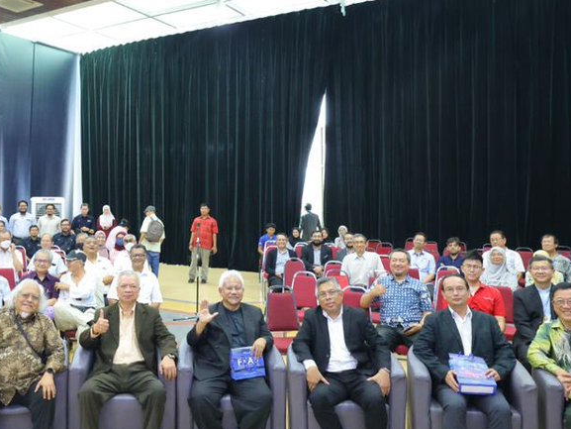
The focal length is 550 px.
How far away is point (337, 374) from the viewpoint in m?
3.67

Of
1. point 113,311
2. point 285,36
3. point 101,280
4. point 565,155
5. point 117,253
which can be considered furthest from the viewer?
point 285,36

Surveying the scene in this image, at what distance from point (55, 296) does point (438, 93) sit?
24.6 feet

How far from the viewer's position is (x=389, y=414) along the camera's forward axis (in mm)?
3611

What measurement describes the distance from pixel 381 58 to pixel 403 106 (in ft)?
3.23

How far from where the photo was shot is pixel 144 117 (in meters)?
12.8

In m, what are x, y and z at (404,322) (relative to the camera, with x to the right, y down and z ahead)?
(0.86, 0.81, 4.59)

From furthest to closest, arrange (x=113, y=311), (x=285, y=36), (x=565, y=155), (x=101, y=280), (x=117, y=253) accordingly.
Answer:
(x=285, y=36) > (x=565, y=155) > (x=117, y=253) > (x=101, y=280) > (x=113, y=311)

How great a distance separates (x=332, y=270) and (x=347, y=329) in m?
2.49

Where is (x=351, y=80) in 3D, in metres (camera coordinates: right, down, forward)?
(1.19, -2.57, 10.86)

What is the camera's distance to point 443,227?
10329mm

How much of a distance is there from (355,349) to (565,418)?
1.13 metres

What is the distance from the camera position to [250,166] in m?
11.8

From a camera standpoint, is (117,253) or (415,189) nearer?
(117,253)

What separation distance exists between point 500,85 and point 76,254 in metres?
7.60

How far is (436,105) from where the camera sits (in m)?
10.2

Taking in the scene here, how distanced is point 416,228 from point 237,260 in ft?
12.3

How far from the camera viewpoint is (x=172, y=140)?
12596 millimetres

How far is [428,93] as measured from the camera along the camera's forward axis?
10273 mm

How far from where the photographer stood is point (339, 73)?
430 inches

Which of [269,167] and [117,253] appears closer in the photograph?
[117,253]

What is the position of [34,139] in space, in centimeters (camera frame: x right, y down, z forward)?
(-583, -173, 1191)

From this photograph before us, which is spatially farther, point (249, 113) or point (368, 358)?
point (249, 113)
